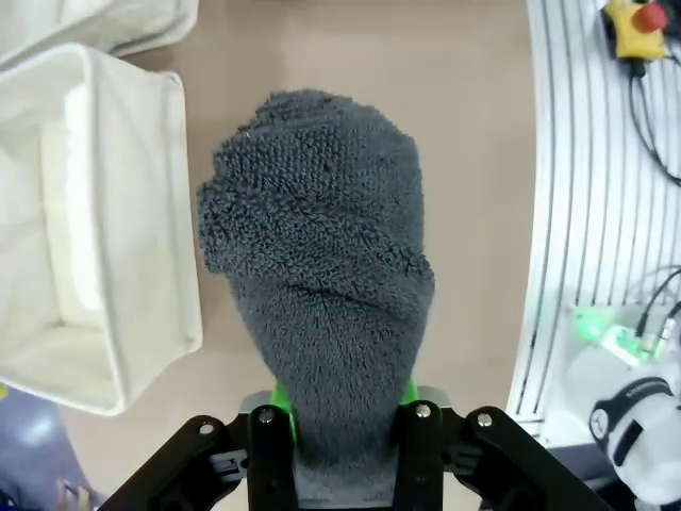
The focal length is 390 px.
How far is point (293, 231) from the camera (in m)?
0.09
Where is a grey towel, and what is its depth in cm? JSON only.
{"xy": [319, 266], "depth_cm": 9.5}
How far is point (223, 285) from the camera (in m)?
0.36
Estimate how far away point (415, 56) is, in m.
0.30
